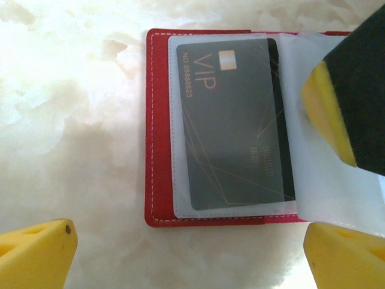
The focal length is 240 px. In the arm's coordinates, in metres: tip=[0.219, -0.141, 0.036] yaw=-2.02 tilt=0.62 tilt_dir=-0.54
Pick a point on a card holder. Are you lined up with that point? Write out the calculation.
Card holder: pixel (157, 126)
Spot straight below the gripper: (187, 225)
Offset right in the picture ≈ -0.016 m
Offset up in the picture ≈ 0.048 m
Picture right, in the arm's axes = (cos(yaw), sin(yaw)) = (cos(-2.02), sin(-2.02)) = (-0.434, -0.901)
Picture up, in the arm's axes = (-sin(yaw), cos(yaw)) = (0.901, -0.434)
Move = offset right × picture right + offset up × picture up = -0.016 × (-0.434, -0.901) + 0.048 × (0.901, -0.434) = (0.050, -0.006) m
Target = tip + move = (0.219, -0.141) + (0.050, -0.006) = (0.269, -0.147) m
Distance to move = √(0.050² + (-0.006)²) = 0.050 m
Lined up (within 0.02 m)? 0.050 ≥ 0.02, so no
